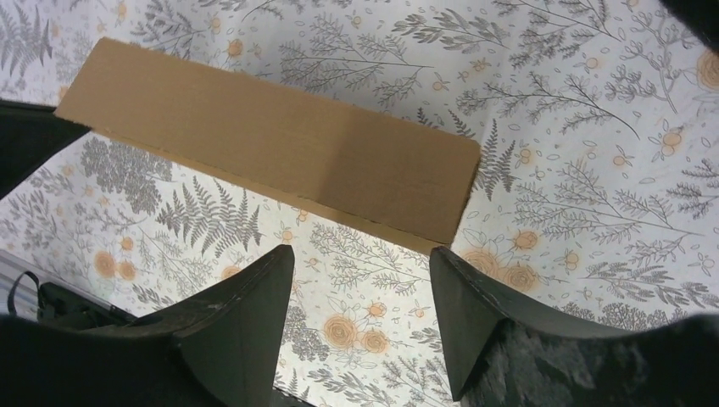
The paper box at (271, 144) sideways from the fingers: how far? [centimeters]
left 5
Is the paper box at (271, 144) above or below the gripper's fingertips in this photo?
above
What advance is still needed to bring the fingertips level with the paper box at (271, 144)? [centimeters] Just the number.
7
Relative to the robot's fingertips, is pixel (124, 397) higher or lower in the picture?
lower
